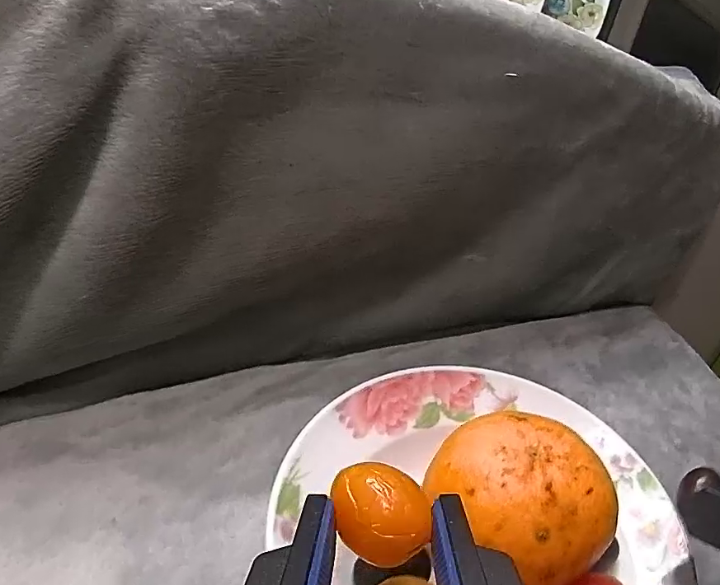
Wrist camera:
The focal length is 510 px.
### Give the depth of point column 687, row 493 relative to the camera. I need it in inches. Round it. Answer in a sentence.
Relative to the camera, point column 687, row 493 sits at a depth of 6in.

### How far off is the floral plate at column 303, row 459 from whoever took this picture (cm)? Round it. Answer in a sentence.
The floral plate at column 303, row 459 sits 18cm from the camera.

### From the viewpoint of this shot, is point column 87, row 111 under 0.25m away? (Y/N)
Y

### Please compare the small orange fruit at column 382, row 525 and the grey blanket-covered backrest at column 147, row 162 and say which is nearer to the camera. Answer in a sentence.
Looking at the small orange fruit at column 382, row 525 and the grey blanket-covered backrest at column 147, row 162, what sits nearer the lens is the small orange fruit.

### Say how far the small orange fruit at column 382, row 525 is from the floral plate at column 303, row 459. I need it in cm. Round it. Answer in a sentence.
A string stretched from the small orange fruit at column 382, row 525 to the floral plate at column 303, row 459 would measure 7cm.

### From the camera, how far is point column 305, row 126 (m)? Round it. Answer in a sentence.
Seen from the camera, point column 305, row 126 lies at a depth of 0.19m.

